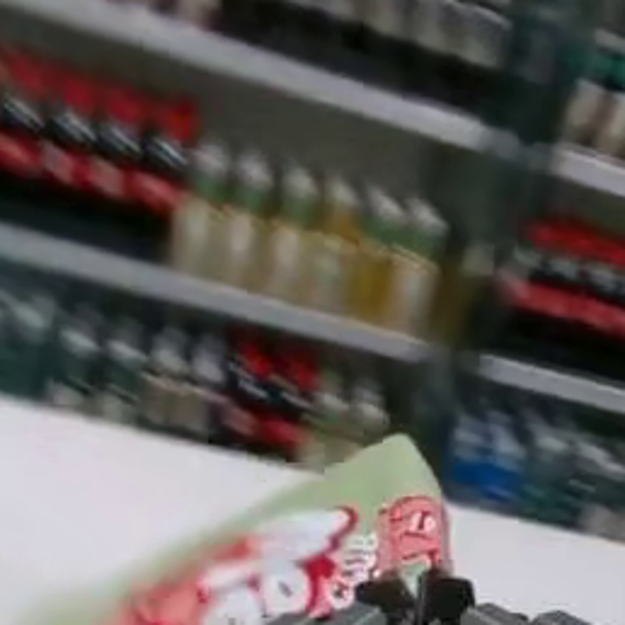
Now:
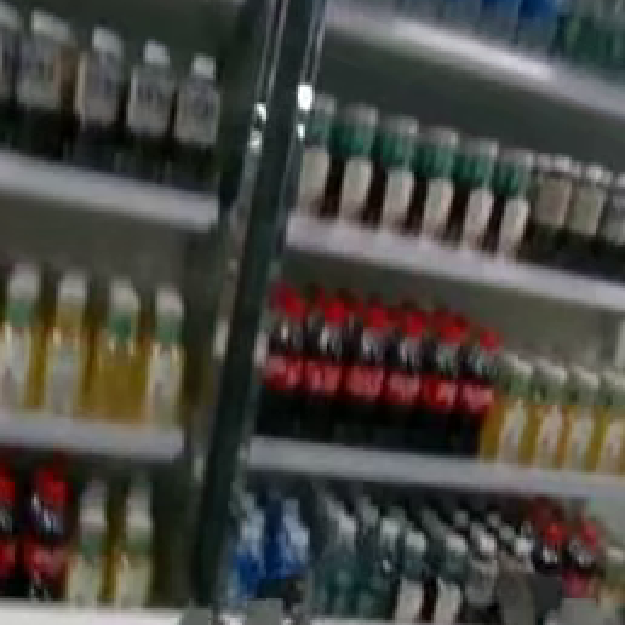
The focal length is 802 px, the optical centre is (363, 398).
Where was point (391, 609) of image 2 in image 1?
[578, 523]
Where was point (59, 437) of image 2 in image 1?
[315, 326]
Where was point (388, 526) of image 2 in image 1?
[590, 451]
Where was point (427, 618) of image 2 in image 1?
[609, 540]
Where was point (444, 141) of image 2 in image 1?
out of view
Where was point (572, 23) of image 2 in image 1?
out of view
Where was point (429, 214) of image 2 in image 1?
out of view
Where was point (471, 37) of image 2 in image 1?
out of view
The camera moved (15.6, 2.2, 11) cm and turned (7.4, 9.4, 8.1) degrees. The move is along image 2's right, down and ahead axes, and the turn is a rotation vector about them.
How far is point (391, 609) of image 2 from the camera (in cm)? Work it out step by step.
In image 1: (578, 523)
Lens distortion: small
Corrected for the turn = (578, 523) rotated by (-7.4, -9.4, -8.1) degrees = (468, 603)
Parallax in x = 468 - 391 = 77 px
Pixels from centre = 468 - 363 = 105 px
Depth = (focal length × move right - pixels from centre × move ahead) / parallax = (802 × 15.6 - 105 × 11) / 77 = (12511.2 - 1155) / 77 = 11356.2 / 77 = 147.5 cm
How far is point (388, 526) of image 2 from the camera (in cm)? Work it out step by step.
In image 1: (590, 451)
Lens distortion: small
Corrected for the turn = (590, 451) rotated by (-7.4, -9.4, -8.1) degrees = (468, 530)
Parallax in x = 468 - 388 = 80 px
Pixels from centre = 468 - 363 = 105 px
Depth = (focal length × move right - pixels from centre × move ahead) / parallax = (802 × 15.6 - 105 × 11) / 80 = (12511.2 - 1155) / 80 = 11356.2 / 80 = 142.0 cm
